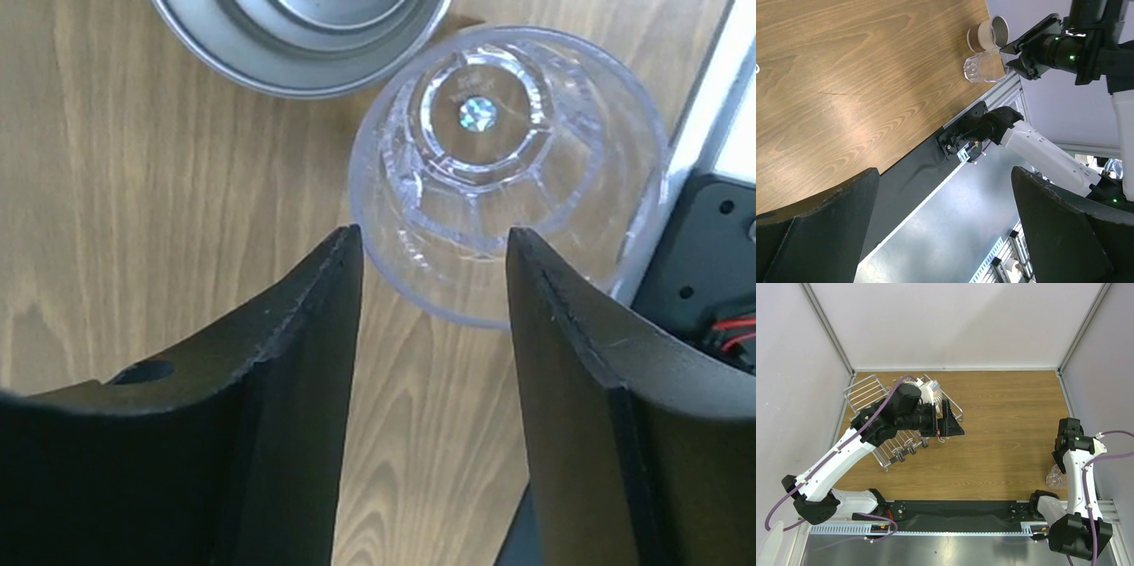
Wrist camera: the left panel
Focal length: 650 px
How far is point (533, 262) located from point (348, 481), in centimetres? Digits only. 20.6
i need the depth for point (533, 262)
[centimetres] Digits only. 11.8
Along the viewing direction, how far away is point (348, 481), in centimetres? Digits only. 29.7
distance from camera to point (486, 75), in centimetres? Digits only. 24.0
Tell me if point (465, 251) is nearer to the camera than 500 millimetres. yes
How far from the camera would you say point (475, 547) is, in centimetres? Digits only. 30.5
